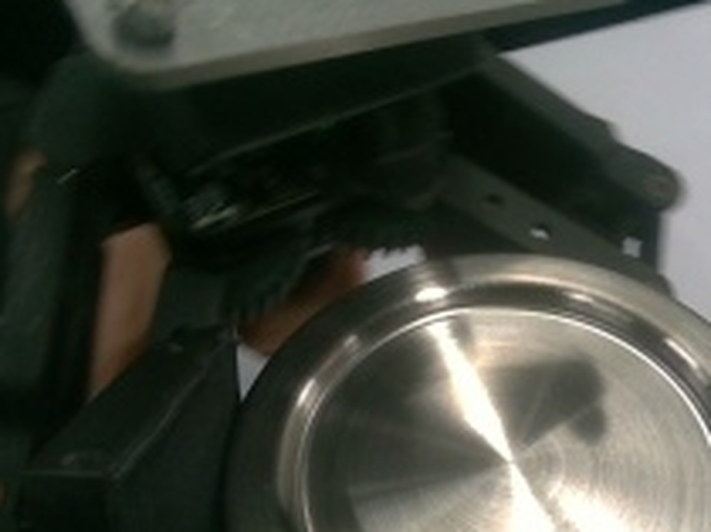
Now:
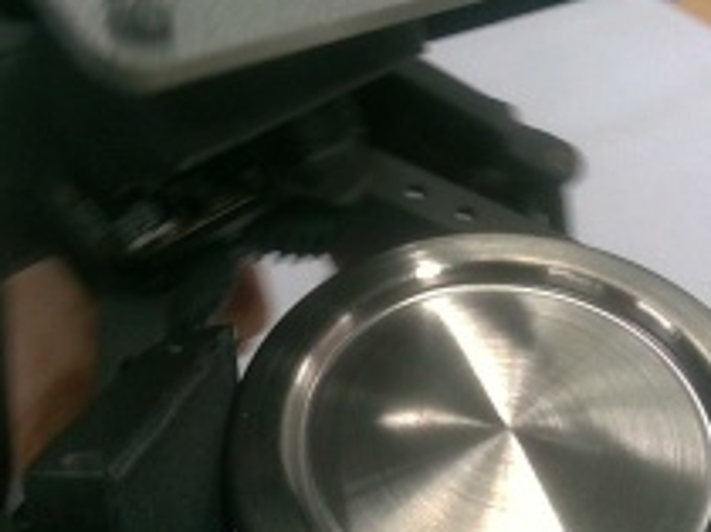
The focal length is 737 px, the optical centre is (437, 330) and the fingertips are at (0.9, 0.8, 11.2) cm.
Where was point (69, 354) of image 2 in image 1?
[149, 314]
